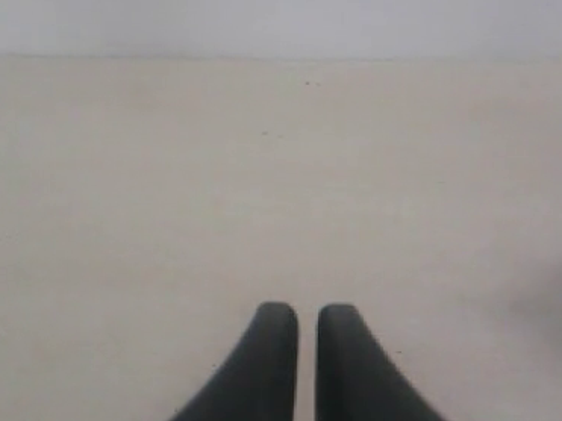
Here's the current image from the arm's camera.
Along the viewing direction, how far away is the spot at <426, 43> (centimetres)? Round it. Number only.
66

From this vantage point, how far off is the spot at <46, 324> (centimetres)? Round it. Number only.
40

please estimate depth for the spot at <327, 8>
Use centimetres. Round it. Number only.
63

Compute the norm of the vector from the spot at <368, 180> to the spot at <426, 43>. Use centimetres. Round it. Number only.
21

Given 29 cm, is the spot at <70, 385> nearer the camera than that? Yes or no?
No.

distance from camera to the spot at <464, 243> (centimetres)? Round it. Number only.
45

